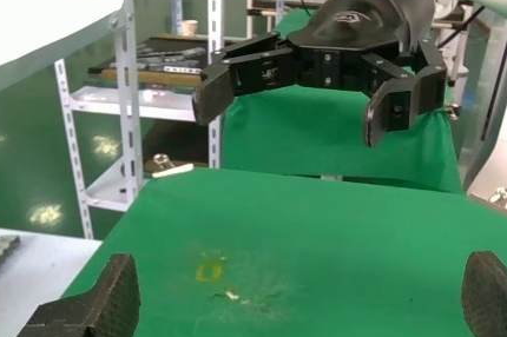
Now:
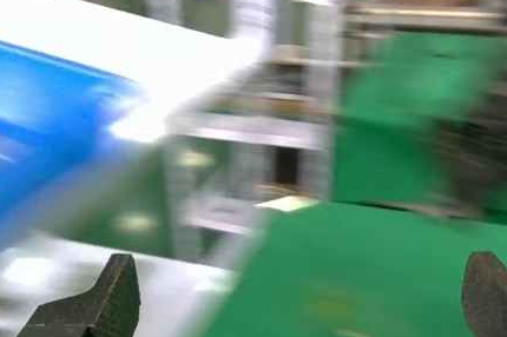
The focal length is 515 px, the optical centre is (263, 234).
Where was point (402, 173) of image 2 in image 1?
[293, 144]
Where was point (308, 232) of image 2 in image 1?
[184, 194]
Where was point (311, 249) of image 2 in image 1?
[186, 210]
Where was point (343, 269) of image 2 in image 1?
[217, 228]
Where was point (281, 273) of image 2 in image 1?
[151, 234]
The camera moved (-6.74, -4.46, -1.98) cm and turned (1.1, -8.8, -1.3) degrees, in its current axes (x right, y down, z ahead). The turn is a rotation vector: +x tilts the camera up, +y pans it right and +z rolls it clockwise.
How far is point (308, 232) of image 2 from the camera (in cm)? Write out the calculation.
In image 1: (184, 194)
Lens distortion: small
Without the rotation = (184, 194) rotated by (-1.1, 8.8, 1.3) degrees = (265, 203)
Parallax in x = 265 − 308 = -43 px
Pixels from centre = 265 − 263 = 2 px
Depth = (focal length × move right − pixels from centre × move ahead) / parallax = (515 × (-6.74) − 2 × (-1.98)) / (-43) = (-3471.1 − (-3.96)) / (-43) = -3467.14 / (-43) = 80.6 cm
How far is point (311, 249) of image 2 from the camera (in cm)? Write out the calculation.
In image 1: (186, 210)
Lens distortion: small
Without the rotation = (186, 210) rotated by (-1.1, 8.8, 1.3) degrees = (266, 219)
Parallax in x = 266 − 311 = -45 px
Pixels from centre = 266 − 263 = 3 px
Depth = (focal length × move right − pixels from centre × move ahead) / parallax = (515 × (-6.74) − 3 × (-1.98)) / (-45) = (-3471.1 − (-5.94)) / (-45) = -3465.16 / (-45) = 77.0 cm
